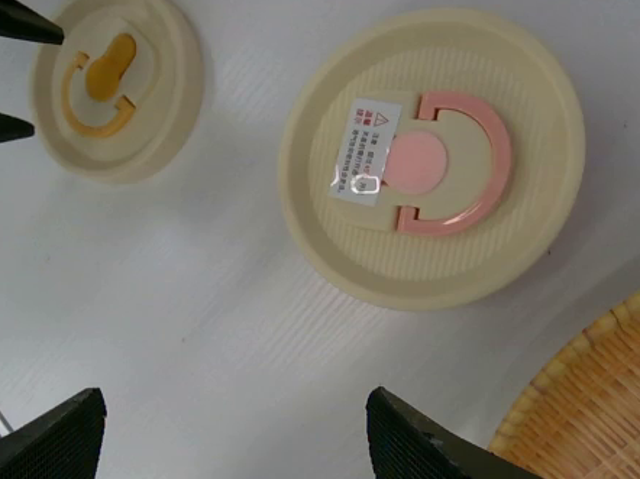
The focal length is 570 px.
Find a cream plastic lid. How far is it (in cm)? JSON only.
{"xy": [440, 57], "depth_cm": 21.5}
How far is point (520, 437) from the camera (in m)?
0.25
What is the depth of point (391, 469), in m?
0.13
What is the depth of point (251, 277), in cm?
32.4
